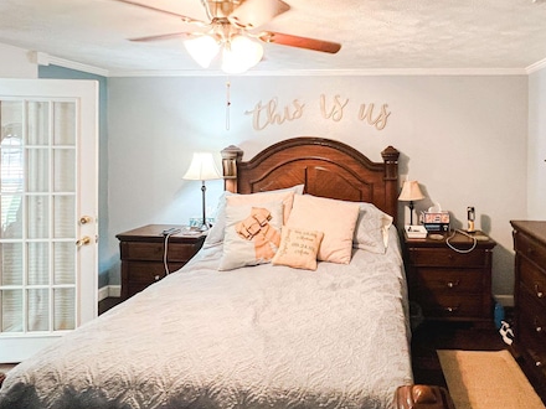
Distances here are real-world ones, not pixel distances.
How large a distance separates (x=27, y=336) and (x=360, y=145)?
9.98 ft

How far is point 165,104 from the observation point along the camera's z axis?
417cm

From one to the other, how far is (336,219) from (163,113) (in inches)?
83.1

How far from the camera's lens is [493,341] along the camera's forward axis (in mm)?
3425

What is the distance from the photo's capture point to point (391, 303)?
220 cm

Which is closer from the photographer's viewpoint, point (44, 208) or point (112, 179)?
point (44, 208)

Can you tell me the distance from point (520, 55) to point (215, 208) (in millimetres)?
2832

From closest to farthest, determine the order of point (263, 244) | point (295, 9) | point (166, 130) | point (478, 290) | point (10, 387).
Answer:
point (10, 387) < point (295, 9) < point (263, 244) < point (478, 290) < point (166, 130)

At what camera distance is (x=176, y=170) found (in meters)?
4.22

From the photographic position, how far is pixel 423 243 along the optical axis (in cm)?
353

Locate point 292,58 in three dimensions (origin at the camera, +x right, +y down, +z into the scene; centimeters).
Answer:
(15, -116, 342)

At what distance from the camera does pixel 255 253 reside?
295 cm

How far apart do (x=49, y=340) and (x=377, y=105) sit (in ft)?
10.7

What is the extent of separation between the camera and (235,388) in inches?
57.6

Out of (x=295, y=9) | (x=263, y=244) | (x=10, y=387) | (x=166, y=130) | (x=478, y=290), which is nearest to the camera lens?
(x=10, y=387)

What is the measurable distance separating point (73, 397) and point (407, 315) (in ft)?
5.84

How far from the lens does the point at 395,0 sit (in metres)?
2.07

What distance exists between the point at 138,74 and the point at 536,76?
357cm

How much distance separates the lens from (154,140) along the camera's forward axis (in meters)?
4.22

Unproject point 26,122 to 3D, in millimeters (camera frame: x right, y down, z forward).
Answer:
(-1722, -579, 3019)

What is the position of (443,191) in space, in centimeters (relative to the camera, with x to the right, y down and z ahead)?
(154, -12, 396)

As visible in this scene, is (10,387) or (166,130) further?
(166,130)
